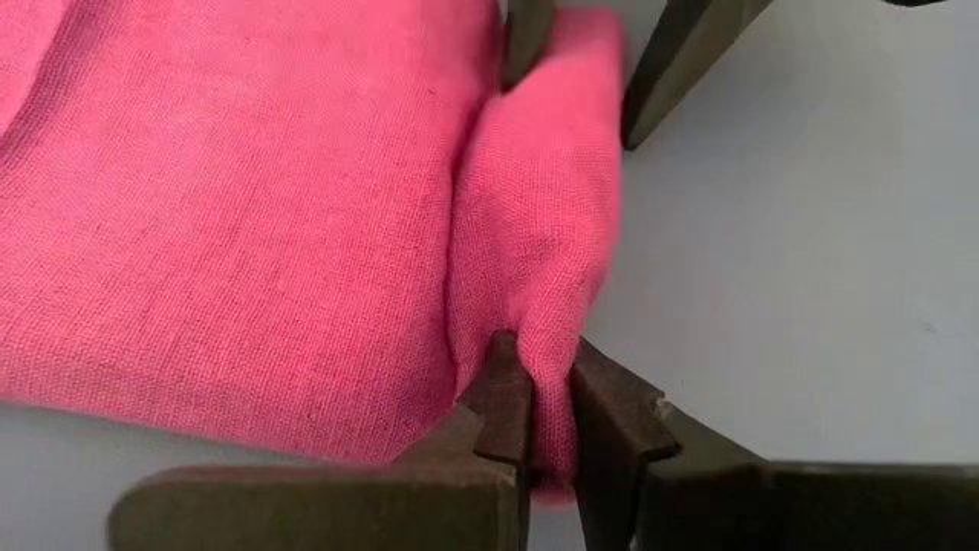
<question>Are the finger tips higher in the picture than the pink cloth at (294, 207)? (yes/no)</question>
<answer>No</answer>
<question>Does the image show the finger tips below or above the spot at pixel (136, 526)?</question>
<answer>Above</answer>
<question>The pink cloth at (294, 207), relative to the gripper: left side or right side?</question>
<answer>Left</answer>
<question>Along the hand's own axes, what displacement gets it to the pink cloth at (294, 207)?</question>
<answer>Left by 2.4in, up by 1.2in and forward by 1.1in</answer>
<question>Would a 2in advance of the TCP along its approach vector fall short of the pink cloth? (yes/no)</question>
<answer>No</answer>
